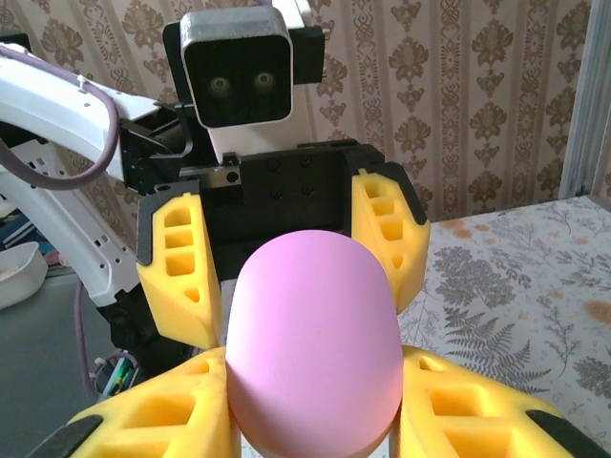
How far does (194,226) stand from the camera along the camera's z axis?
0.155 m

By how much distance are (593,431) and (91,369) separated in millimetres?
639

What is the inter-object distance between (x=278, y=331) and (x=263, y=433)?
2.0 cm

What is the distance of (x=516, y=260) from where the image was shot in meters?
0.582

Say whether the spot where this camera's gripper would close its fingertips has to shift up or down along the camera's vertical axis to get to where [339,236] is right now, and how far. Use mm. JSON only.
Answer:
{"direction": "up", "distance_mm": 34}

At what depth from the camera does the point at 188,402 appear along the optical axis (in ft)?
0.232

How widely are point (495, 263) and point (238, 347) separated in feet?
1.953

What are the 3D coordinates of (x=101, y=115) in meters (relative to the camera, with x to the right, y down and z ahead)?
(-0.161, -0.088, 0.287)

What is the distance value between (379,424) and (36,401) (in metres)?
0.635

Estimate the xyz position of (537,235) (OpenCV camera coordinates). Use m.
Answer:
(0.389, 0.011, 0.627)

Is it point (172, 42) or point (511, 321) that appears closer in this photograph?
point (172, 42)

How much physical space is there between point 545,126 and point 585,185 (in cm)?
15.1

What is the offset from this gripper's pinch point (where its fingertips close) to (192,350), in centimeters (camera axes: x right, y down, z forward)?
(-16.3, 13.5, 42.5)

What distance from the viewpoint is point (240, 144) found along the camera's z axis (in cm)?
19.6

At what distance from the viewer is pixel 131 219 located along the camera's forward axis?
2.536 feet

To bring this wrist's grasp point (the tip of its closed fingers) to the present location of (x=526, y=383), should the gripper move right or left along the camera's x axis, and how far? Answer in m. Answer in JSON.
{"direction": "right", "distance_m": 0.242}

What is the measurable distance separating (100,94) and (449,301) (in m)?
0.490

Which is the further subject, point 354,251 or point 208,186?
point 208,186

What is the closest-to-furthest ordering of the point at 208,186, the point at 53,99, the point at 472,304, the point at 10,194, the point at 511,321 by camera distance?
the point at 208,186, the point at 53,99, the point at 10,194, the point at 511,321, the point at 472,304

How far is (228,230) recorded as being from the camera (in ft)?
0.643

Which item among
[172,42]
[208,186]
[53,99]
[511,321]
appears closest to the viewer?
[208,186]

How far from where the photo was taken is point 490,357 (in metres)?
0.447

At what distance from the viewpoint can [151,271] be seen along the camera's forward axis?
0.138m

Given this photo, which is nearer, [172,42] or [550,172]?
[172,42]

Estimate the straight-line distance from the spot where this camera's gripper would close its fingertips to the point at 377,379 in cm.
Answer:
2.1

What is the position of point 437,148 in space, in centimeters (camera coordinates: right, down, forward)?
(25.1, -15.6, 72.2)

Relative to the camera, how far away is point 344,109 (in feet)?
2.235
